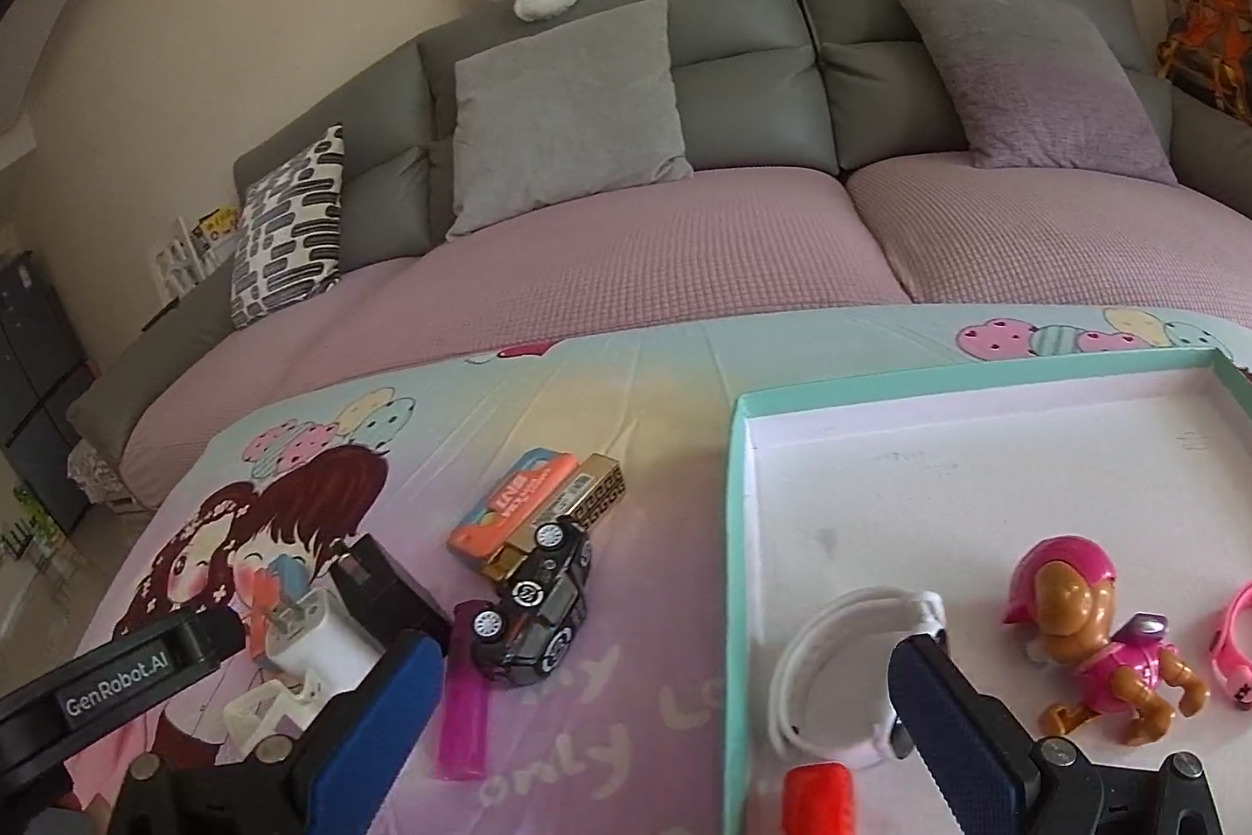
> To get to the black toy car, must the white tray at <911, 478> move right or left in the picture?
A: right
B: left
B
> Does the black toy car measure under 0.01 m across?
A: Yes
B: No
B
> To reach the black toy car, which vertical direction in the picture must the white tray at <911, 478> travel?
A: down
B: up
A
